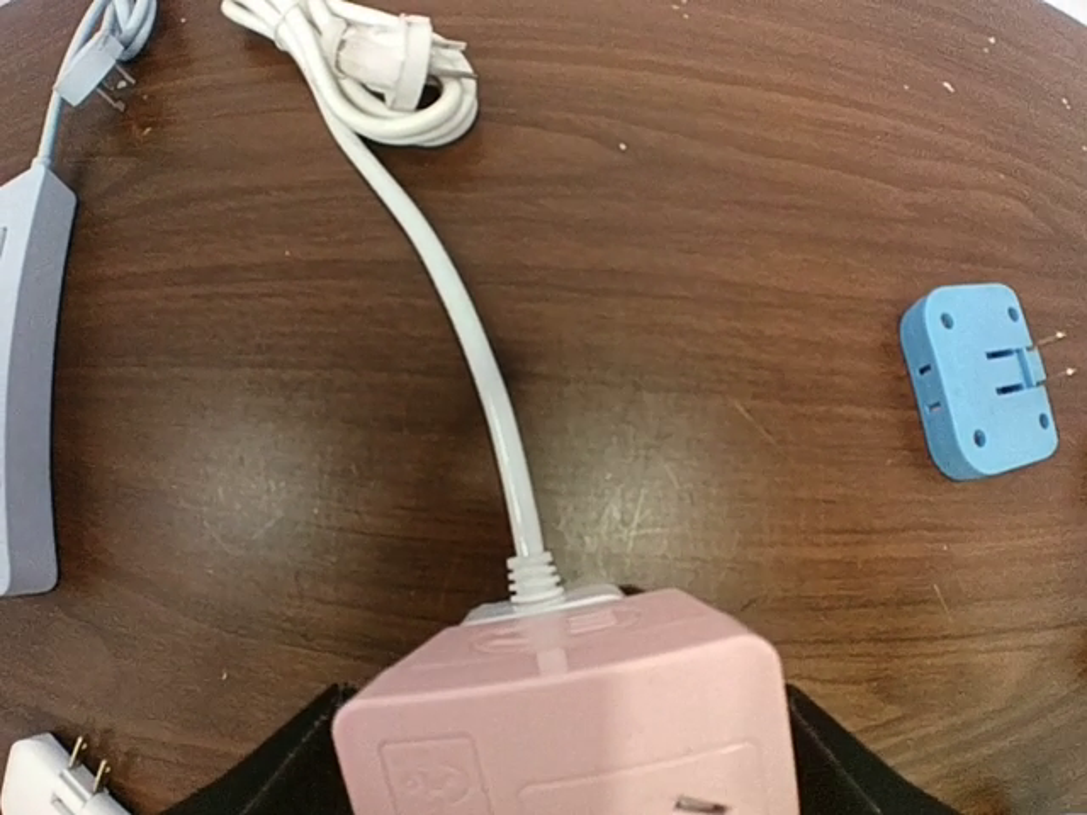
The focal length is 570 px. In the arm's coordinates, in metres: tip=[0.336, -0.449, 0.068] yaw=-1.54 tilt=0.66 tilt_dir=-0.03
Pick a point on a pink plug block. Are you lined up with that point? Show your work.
Pink plug block: at (636, 705)
Where the gripper would land if it went straight down: (564, 719)
Offset right in the picture ≈ 0.006 m
Offset up in the picture ≈ 0.011 m
Picture right, in the arm's axes = (cos(yaw), sin(yaw)) = (cos(-1.54), sin(-1.54)) = (0.031, -1.000)
Picture up, in the arm's axes = (-sin(yaw), cos(yaw)) = (1.000, 0.031)
Move = offset right × picture right + offset up × picture up = 0.006 × (0.031, -1.000) + 0.011 × (1.000, 0.031) = (0.011, -0.006) m
Goal = tip + move = (0.336, -0.449) + (0.011, -0.006) = (0.347, -0.455) m
Distance to move = √(0.011² + (-0.006)²) = 0.013 m
Lined up (within 0.02 m)? 0.013 < 0.02, so yes
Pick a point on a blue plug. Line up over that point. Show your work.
Blue plug: at (968, 347)
Where the gripper would land if it went straight down: (564, 719)
Offset right in the picture ≈ 0.135 m
Offset up in the picture ≈ 0.091 m
Picture right, in the arm's axes = (cos(yaw), sin(yaw)) = (cos(-1.54), sin(-1.54)) = (0.031, -1.000)
Picture up, in the arm's axes = (-sin(yaw), cos(yaw)) = (1.000, 0.031)
Move = offset right × picture right + offset up × picture up = 0.135 × (0.031, -1.000) + 0.091 × (1.000, 0.031) = (0.095, -0.132) m
Goal = tip + move = (0.336, -0.449) + (0.095, -0.132) = (0.431, -0.581) m
Distance to move = √(0.095² + (-0.132)²) = 0.163 m
Lined up to begin with (within 0.02 m)? 0.163 ≥ 0.02, so no
